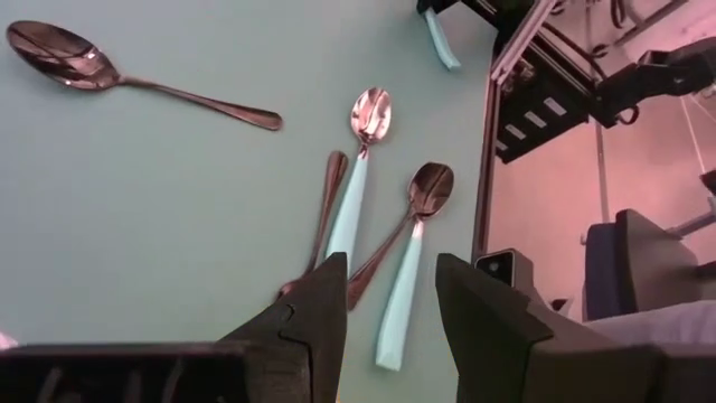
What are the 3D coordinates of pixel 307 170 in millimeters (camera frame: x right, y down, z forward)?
(-44, -28, 297)

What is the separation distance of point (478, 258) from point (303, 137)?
202 millimetres

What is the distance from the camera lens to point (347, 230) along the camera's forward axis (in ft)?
0.93

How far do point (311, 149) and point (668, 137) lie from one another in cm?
422.9

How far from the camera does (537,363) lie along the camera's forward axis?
2.23 inches

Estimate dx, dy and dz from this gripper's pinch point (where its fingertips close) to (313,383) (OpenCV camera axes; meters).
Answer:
(-0.018, 0.012, -0.047)

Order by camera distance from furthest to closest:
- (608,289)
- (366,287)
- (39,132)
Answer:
(608,289) > (366,287) > (39,132)

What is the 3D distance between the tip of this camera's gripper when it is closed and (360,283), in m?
0.18

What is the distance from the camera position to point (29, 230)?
0.20m

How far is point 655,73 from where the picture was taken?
0.55 metres

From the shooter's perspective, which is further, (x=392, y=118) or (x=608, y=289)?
(x=608, y=289)

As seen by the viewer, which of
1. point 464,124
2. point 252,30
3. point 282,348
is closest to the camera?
point 282,348

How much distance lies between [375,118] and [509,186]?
1688 mm

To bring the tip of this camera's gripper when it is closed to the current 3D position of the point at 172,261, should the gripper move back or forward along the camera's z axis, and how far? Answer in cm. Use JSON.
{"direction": "forward", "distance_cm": 11.5}

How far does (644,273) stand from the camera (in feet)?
3.49

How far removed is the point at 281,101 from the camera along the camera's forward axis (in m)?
0.31

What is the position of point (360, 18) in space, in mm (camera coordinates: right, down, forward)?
(0, -207, 402)

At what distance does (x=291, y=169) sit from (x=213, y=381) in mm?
262

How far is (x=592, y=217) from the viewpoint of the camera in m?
2.16

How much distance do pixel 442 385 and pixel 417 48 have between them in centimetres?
36.3

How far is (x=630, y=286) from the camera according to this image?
101.4cm

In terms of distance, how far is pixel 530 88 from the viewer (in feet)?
2.03

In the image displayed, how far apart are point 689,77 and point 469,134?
1.241 ft

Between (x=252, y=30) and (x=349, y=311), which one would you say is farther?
(x=252, y=30)

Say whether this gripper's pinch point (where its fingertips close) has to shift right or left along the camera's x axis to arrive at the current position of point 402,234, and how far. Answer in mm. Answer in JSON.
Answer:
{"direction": "right", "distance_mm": 26}

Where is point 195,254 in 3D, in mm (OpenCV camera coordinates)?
(-107, 32, 232)

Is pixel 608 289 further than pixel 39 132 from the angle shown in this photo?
Yes
